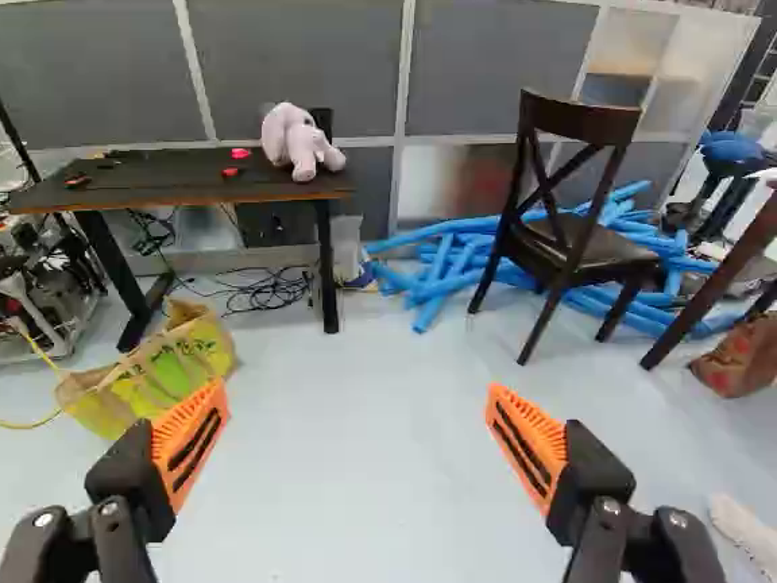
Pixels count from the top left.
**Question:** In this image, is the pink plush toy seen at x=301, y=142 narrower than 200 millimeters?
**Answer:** nope

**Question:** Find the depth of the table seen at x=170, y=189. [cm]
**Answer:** around 102.7 centimeters

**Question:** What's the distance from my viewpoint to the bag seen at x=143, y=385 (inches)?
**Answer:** around 39.1 inches

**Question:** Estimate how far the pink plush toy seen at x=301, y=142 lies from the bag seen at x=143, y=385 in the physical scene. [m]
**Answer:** around 0.920 meters

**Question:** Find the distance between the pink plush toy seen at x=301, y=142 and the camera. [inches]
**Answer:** around 41.4 inches

